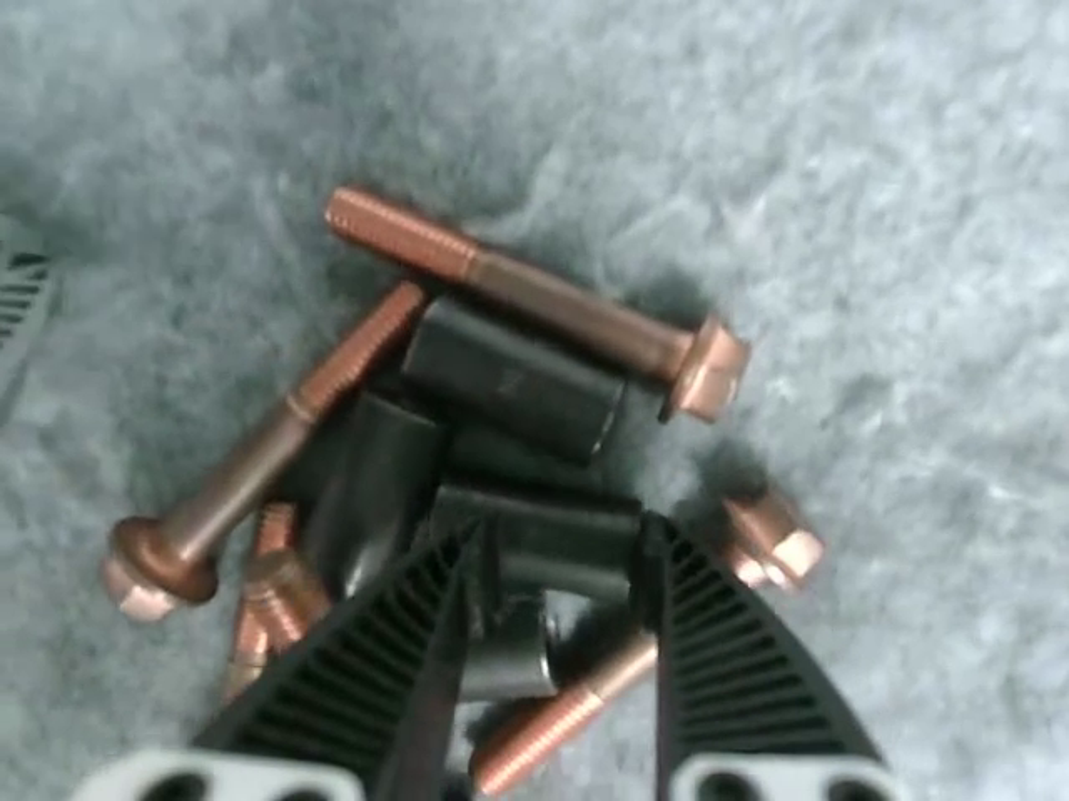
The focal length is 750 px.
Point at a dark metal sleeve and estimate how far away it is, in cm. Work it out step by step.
Location: (555, 399)
Edges: (414, 333), (610, 424)
Size in pixels = sqrt((610 - 414)**2 + (424 - 333)**2) = 216 px
True size ~ 3.2 cm
Depth = focal length * true size / size in pixels = 750 * 3.2 / 216 = 11.1 cm
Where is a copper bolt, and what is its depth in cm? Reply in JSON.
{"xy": [704, 362], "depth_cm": 10.5}
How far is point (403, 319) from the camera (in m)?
0.117
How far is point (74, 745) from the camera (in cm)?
13.3
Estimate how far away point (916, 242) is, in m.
0.111
